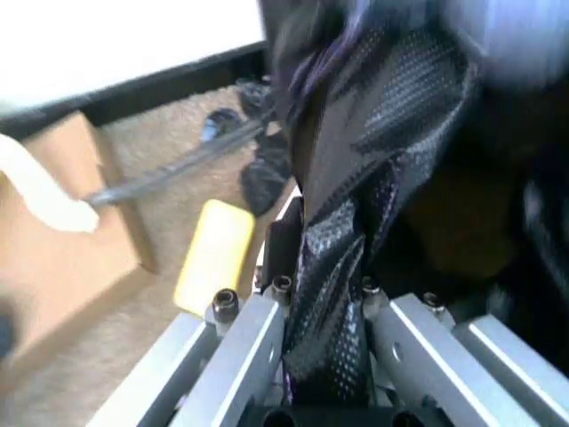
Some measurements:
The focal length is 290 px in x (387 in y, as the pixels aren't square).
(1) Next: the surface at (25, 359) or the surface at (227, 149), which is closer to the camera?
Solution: surface at (25, 359)
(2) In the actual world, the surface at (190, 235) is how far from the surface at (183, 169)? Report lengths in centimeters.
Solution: 7.2
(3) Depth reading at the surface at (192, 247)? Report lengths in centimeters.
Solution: 37.3
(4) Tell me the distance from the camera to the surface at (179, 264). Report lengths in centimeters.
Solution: 38.5
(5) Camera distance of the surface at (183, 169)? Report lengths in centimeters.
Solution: 41.1
